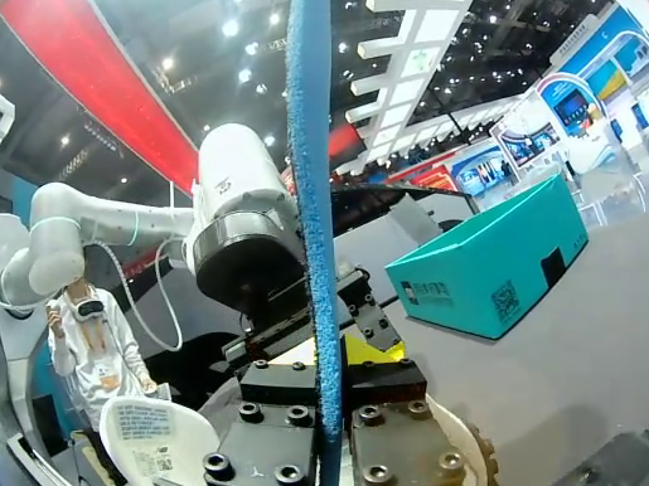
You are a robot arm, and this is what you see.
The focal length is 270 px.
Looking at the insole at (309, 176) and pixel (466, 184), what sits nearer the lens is the insole at (309, 176).
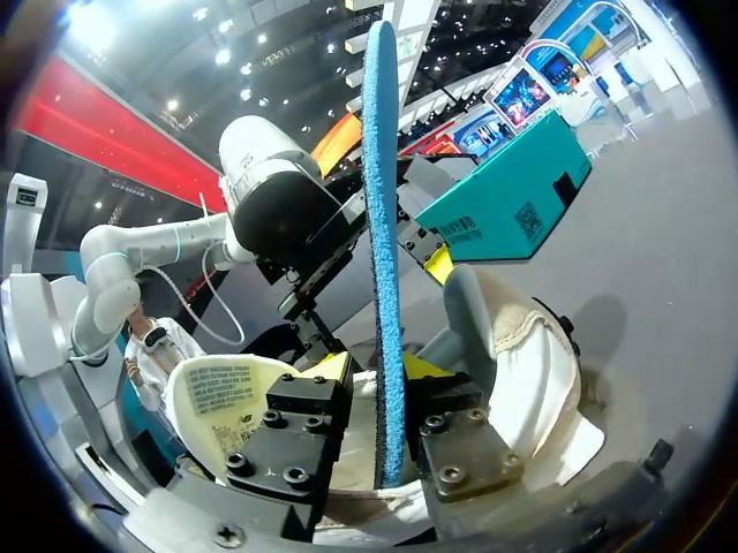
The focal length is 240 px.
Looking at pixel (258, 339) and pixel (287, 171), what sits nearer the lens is pixel (287, 171).
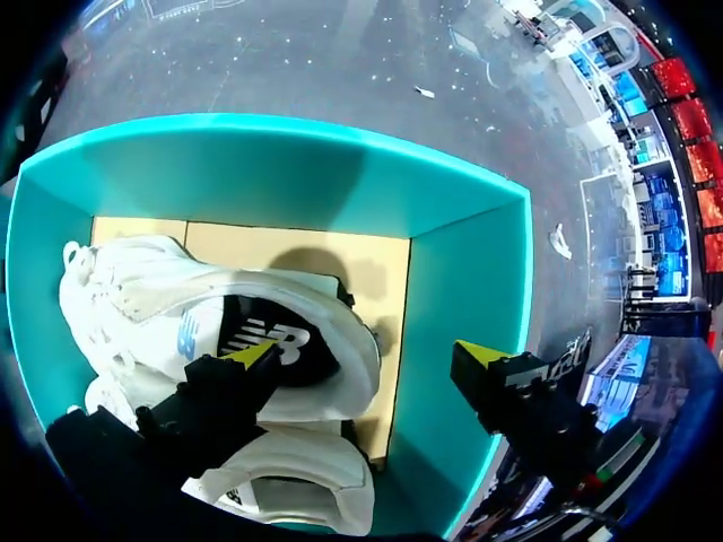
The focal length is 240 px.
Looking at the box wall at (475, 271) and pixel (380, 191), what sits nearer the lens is pixel (380, 191).
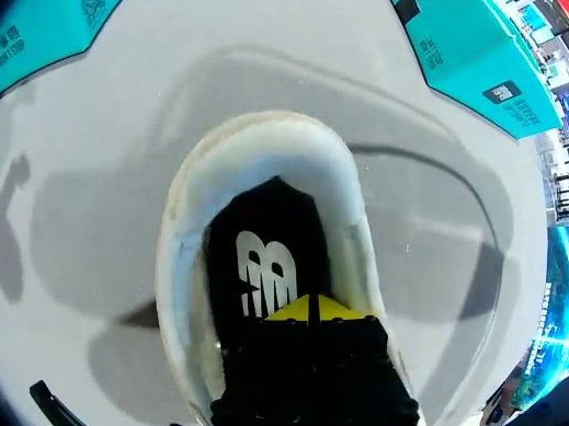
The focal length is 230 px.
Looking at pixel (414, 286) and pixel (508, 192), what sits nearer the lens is pixel (414, 286).
